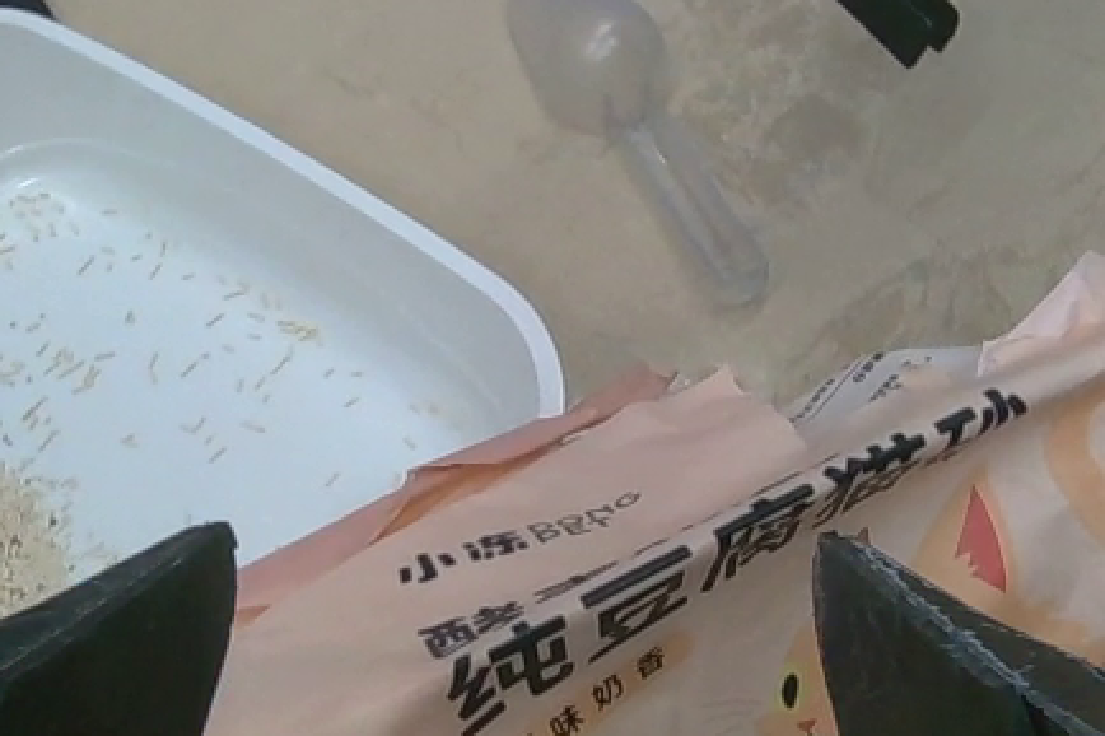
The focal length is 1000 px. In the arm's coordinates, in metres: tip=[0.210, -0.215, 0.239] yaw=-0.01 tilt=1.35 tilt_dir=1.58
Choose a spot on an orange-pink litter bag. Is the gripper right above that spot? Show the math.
Orange-pink litter bag: pixel (535, 681)
Where the gripper would land: (558, 657)
Offset right in the picture ≈ -0.005 m
Offset up in the picture ≈ -0.003 m
Picture right, in the arm's axes = (cos(yaw), sin(yaw)) = (cos(-0.01), sin(-0.01)) = (1.000, -0.010)
Picture up, in the arm's axes = (-sin(yaw), cos(yaw)) = (0.010, 1.000)
Move = offset right * picture right + offset up * picture up = -0.005 * (1.000, -0.010) + (-0.003) * (0.010, 1.000) = (-0.005, -0.003) m
Goal = tip + move = (0.210, -0.215) + (-0.005, -0.003) = (0.205, -0.218) m
Distance to move = sqrt((-0.005)^2 + (-0.003)^2) = 0.006 m
Lined up (within 0.02 m)? 0.006 < 0.02, so yes
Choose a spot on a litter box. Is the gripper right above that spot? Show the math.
Litter box: pixel (194, 324)
Where the gripper would land: (558, 657)
Offset right in the picture ≈ -0.173 m
Offset up in the picture ≈ 0.183 m
Picture right, in the arm's axes = (cos(yaw), sin(yaw)) = (cos(-0.01), sin(-0.01)) = (1.000, -0.010)
Picture up, in the arm's axes = (-sin(yaw), cos(yaw)) = (0.010, 1.000)
Move = offset right * picture right + offset up * picture up = -0.173 * (1.000, -0.010) + 0.183 * (0.010, 1.000) = (-0.171, 0.185) m
Goal = tip + move = (0.210, -0.215) + (-0.171, 0.185) = (0.039, -0.030) m
Distance to move = sqrt((-0.171)^2 + 0.185^2) = 0.252 m
Lined up (within 0.02 m)? 0.252 >= 0.02, so no
